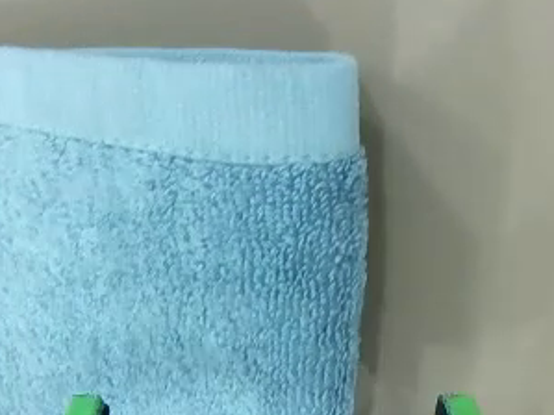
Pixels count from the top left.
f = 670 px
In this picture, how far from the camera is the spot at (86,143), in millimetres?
143

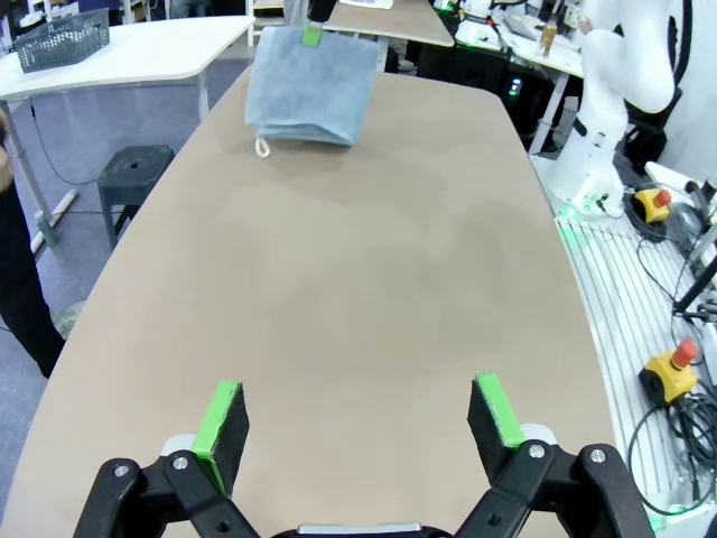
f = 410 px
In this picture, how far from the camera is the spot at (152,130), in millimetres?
2250

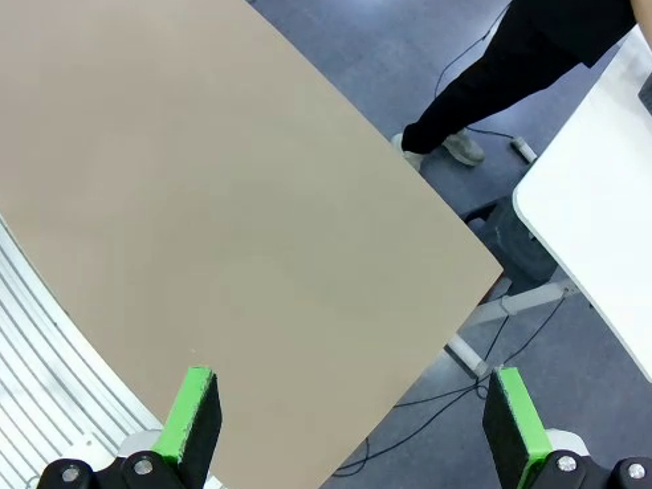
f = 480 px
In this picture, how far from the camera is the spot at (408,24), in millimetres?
2209

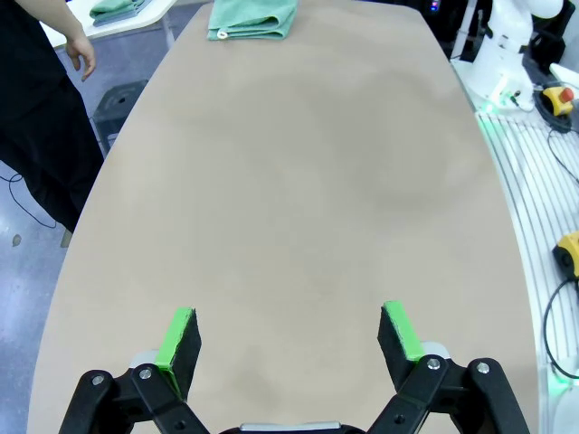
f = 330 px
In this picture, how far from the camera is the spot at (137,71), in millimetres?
2155

